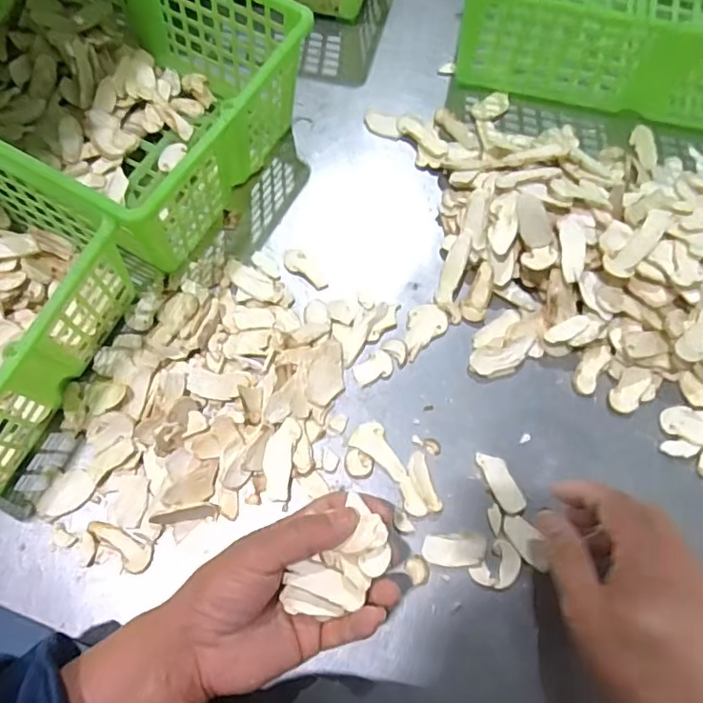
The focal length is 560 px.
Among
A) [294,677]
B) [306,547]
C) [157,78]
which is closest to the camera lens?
[306,547]

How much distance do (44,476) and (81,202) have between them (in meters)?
0.20

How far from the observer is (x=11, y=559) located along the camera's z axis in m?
0.38

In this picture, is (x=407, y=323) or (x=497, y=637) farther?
(x=407, y=323)

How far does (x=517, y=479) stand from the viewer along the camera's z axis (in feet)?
1.34

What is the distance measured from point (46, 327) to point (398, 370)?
0.799 ft

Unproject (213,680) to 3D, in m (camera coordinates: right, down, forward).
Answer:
(-0.077, 0.183, 0.308)

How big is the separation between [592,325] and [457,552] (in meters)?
0.19

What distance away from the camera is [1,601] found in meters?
0.37

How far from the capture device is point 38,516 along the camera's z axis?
0.39 meters

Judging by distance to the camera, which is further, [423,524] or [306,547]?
[423,524]

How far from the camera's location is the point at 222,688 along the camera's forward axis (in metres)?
0.31

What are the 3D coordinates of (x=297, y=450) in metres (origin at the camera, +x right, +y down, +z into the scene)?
(-0.039, 0.071, 0.404)

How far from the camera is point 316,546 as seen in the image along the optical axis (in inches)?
12.64

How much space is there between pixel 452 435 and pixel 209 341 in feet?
0.64

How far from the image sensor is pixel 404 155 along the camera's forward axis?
0.50m

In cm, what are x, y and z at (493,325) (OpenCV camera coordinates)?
(10.9, -2.0, 44.4)

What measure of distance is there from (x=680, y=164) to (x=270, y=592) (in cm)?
47.6

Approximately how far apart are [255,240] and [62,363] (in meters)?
0.18

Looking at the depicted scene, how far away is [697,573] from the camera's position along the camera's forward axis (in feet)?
0.99

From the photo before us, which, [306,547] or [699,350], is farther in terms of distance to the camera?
[699,350]

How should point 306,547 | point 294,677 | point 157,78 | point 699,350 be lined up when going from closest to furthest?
point 306,547 → point 294,677 → point 699,350 → point 157,78

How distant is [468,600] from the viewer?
0.38 metres
